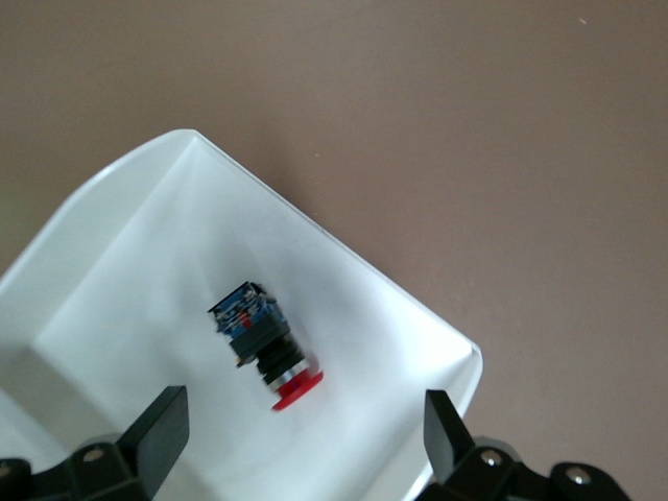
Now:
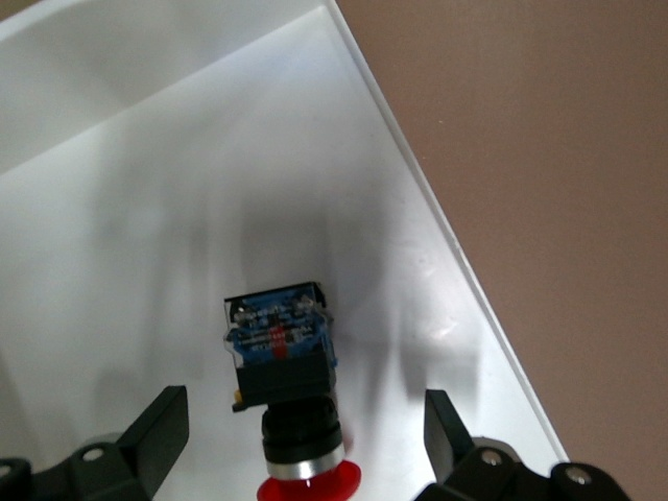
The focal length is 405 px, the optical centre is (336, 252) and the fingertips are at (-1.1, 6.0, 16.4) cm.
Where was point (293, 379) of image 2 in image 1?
[260, 334]
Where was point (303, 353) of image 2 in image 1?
[258, 319]
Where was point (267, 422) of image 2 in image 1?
[259, 364]
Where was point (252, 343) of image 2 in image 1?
[231, 326]
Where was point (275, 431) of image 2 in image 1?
[264, 366]
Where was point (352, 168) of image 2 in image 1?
[249, 214]
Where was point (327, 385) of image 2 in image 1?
[278, 329]
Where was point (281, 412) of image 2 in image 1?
[263, 355]
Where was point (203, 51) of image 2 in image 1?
[136, 198]
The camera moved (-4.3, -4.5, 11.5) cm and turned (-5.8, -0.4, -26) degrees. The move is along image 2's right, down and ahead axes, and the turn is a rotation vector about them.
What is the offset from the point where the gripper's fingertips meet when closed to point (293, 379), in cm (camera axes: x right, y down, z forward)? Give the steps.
Match in image 1: (260, 334)
Lens distortion: small
With the camera's turn undone = (260, 334) rotated by (5.8, 0.4, 26) degrees = (245, 253)
Parallax in y = 253 - 379 = -126 px
Pixels from centre = 253 - 252 = 1 px
Depth = (focal length * move down - pixels from centre * move ahead) / parallax = (405 * (-4.5) - 1 * 11.5) / (-126) = (-1822.5 - 11.5) / (-126) = -1834 / (-126) = 14.6 cm
Right of the camera = (x - centre x) * depth / focal length = (293 - 336) * 14.6 / 405 = -1.6 cm
Down from the camera = (y - centre y) * depth / focal length = (379 - 252) * 14.6 / 405 = 4.6 cm
From the fingertips = (right, down, depth) - fingertips = (-1.6, 4.6, 14.6) - (-1.1, 6.0, 16.4) = (-0.5, -1.4, -1.8) cm
Between the fingers? maybe
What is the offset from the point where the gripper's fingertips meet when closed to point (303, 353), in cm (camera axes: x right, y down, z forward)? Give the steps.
Match in image 1: (258, 319)
Lens distortion: small
With the camera's turn undone = (258, 319) rotated by (5.8, 0.4, 26) degrees = (249, 239)
Parallax in y = 239 - 353 = -114 px
Pixels from centre = 239 - 252 = -13 px
Depth = (focal length * move down - pixels from centre * move ahead) / parallax = (405 * (-4.5) - (-13) * 11.5) / (-114) = (-1822.5 - (-149.5)) / (-114) = -1673 / (-114) = 14.7 cm
Right of the camera = (x - centre x) * depth / focal length = (303 - 336) * 14.7 / 405 = -1.2 cm
Down from the camera = (y - centre y) * depth / focal length = (353 - 252) * 14.7 / 405 = 3.7 cm
From the fingertips = (right, down, depth) - fingertips = (-1.2, 3.7, 14.7) - (-1.1, 6.0, 16.4) = (-0.1, -2.3, -1.7) cm
Between the fingers? no
